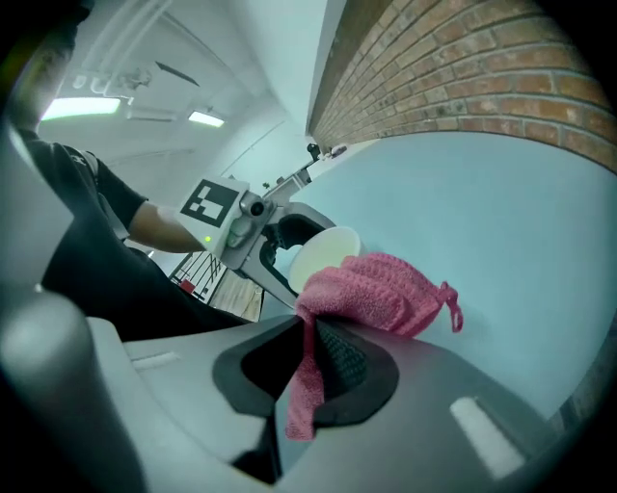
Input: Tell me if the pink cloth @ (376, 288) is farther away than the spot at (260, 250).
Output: no
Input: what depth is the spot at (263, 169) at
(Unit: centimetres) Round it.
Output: 423 centimetres
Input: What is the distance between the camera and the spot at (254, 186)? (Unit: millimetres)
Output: 4474 millimetres
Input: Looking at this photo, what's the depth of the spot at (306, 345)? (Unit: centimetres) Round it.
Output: 10 centimetres
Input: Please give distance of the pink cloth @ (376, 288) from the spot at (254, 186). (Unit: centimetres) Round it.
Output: 519 centimetres
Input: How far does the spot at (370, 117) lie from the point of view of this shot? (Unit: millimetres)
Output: 791 millimetres
